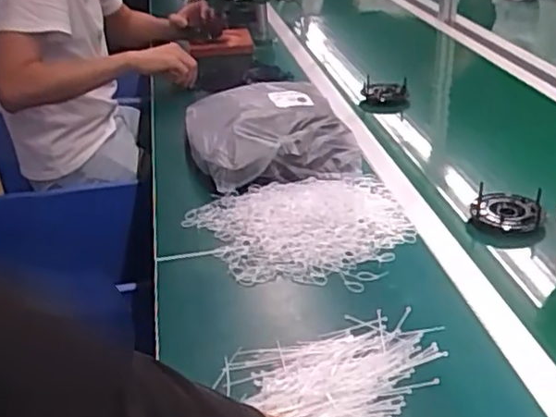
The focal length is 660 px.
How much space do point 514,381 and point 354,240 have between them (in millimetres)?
281

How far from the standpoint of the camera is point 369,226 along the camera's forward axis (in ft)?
2.850

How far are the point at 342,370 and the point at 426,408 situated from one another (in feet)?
0.284

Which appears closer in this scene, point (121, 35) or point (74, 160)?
point (74, 160)

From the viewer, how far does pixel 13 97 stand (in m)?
1.246

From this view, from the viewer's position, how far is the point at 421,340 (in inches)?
26.66

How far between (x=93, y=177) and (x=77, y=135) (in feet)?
0.331

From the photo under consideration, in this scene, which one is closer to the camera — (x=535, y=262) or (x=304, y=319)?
(x=304, y=319)

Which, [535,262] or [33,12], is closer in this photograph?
[535,262]

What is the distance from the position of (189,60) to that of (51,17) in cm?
26.9

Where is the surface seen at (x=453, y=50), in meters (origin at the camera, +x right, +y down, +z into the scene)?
(0.538, -0.483, 2.000)

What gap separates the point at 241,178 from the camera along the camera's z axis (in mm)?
983

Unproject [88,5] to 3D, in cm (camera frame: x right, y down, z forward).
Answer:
(-40.5, -43.5, 142.7)

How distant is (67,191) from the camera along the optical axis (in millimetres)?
1494

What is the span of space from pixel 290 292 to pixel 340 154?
12.40 inches

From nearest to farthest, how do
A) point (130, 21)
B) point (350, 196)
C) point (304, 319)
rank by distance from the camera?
1. point (304, 319)
2. point (350, 196)
3. point (130, 21)

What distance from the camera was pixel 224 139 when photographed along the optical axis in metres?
1.008

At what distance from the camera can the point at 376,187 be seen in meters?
0.976

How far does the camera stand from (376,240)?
843 mm

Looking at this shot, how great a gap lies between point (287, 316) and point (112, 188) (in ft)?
2.843

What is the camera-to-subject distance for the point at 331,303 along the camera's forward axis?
74.7cm

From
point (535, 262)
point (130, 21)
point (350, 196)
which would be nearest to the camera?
point (535, 262)

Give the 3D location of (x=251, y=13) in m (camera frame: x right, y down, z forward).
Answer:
(-0.069, -0.510, 1.728)
